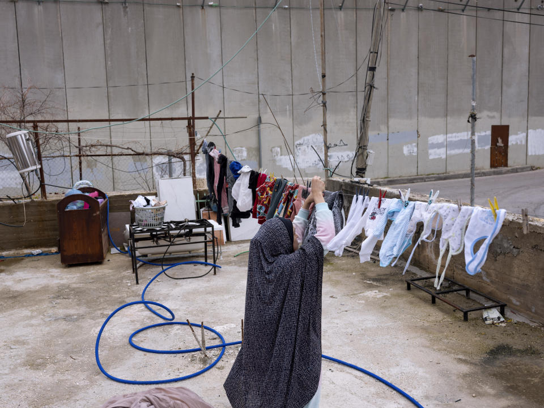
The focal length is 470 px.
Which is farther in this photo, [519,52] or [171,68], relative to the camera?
[519,52]

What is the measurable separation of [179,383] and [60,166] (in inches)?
481

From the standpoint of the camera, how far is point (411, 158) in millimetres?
18891

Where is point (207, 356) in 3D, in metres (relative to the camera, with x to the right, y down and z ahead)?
(-0.65, 1.53, 4.78)

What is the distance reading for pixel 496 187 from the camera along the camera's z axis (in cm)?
1572

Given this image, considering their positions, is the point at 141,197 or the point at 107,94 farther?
the point at 107,94

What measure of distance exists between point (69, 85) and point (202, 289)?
34.6ft

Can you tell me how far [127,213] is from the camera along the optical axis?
32.9 ft

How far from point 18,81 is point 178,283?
10.6m

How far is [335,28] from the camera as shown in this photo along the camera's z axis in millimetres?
16906

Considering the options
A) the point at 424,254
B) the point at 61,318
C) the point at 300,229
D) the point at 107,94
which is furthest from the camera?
the point at 107,94

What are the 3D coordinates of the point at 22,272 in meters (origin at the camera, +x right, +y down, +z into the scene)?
(-4.30, 1.19, 8.16)

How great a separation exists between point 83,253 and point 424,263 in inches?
230

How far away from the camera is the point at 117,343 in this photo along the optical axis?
5.21 meters

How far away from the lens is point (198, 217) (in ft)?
33.9

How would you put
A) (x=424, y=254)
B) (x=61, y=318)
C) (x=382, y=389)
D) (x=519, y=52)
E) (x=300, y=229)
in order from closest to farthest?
(x=300, y=229), (x=382, y=389), (x=61, y=318), (x=424, y=254), (x=519, y=52)

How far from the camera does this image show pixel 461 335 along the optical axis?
5.13 meters

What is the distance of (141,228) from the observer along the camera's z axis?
793 cm

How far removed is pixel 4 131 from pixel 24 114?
0.78m

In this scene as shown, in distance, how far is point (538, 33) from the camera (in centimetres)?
2006

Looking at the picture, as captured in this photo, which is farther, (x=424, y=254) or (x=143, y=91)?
(x=143, y=91)

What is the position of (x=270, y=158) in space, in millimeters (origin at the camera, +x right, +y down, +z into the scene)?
(-50, -1614, 16781)

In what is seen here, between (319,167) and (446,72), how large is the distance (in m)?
6.47
